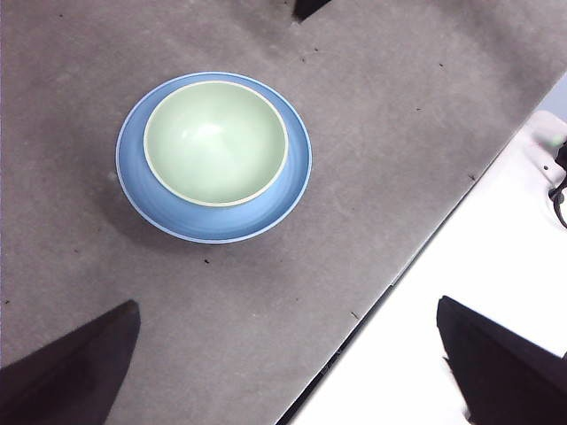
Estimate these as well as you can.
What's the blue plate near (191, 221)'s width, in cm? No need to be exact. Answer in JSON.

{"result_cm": 20}

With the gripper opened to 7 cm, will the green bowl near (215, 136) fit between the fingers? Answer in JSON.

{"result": false}

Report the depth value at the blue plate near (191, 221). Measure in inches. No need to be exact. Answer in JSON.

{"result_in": 16}

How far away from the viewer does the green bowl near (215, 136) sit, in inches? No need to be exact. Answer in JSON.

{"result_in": 18}

